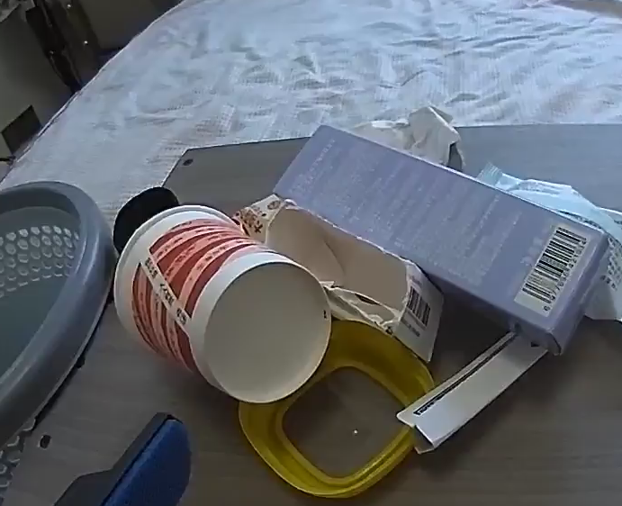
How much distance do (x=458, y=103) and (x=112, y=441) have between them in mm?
476

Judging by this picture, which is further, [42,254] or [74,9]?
[74,9]

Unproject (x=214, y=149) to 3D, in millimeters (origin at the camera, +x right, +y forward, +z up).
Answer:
(-75, 414, 78)

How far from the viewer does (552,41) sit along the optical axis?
0.631 meters

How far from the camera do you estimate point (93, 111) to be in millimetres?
813

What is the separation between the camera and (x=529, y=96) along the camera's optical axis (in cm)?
53.2

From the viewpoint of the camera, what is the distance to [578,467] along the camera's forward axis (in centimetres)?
17.8

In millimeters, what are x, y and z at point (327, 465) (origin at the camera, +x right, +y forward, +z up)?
(4, 209, -84)

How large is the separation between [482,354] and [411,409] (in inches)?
2.05

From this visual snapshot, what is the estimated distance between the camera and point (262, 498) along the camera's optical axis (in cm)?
20.7

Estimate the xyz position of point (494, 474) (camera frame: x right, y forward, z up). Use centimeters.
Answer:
(6.6, 18.7, -8.3)

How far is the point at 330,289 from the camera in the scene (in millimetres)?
217

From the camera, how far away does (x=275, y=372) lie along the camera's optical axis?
19.9 cm

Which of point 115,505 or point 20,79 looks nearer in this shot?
point 115,505

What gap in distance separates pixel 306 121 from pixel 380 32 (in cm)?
24.8

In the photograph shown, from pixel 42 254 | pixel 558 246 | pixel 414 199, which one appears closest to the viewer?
pixel 558 246

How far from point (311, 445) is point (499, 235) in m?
0.113

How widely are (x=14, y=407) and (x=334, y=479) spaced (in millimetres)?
173

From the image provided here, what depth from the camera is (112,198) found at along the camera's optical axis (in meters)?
0.601

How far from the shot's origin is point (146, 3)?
1320 mm

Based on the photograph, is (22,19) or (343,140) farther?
(22,19)

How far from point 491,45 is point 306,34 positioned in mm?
298

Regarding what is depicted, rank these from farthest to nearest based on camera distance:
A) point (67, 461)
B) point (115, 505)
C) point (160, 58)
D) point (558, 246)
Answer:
point (160, 58)
point (67, 461)
point (558, 246)
point (115, 505)
